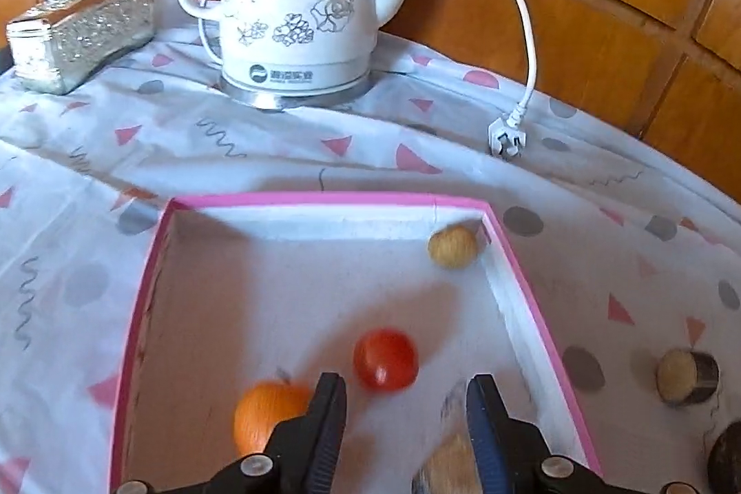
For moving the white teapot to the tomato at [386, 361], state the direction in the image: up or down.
Down
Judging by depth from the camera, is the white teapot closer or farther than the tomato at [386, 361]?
Farther
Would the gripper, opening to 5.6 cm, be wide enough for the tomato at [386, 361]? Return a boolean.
True
